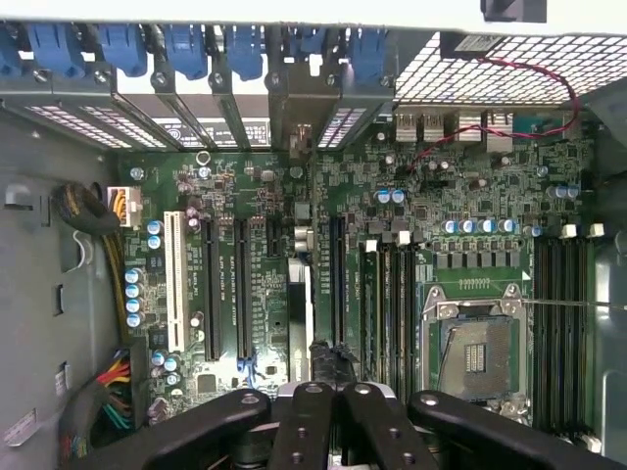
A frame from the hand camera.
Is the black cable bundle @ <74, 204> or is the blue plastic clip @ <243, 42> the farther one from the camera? The black cable bundle
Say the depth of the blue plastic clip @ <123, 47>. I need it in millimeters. 123 mm
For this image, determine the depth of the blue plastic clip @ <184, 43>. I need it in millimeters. 123 mm
